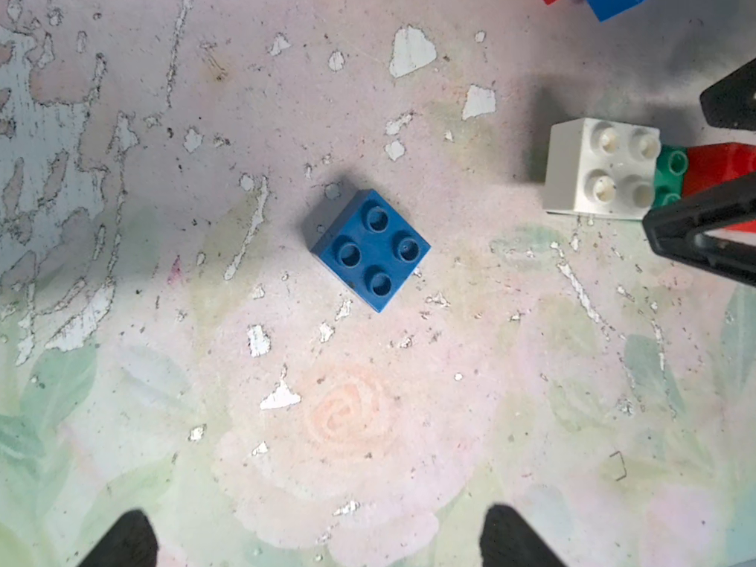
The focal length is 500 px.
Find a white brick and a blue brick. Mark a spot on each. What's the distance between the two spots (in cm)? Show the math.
White brick: at (601, 169), depth ≈ 18.5 cm
Blue brick: at (369, 248), depth ≈ 18.5 cm
Difference in the image plane ≈ 9.1 cm
Depth difference = 18.5 - 18.5 = 0.0 cm
Straight-line distance = sqrt(difference in the image plane^2 + depth difference^2) = sqrt(9.1^2 + 0.0^2) = 9.1 cm
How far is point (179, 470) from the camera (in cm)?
19.6
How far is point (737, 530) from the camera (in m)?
0.250
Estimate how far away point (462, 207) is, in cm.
21.1
